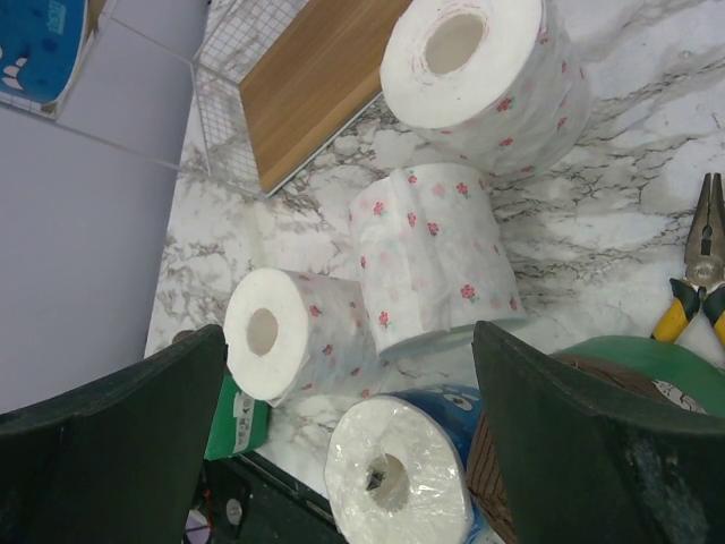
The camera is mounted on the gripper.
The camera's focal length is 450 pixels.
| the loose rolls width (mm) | 101 |
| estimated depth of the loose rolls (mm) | 283 |
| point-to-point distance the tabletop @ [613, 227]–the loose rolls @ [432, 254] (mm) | 135 |
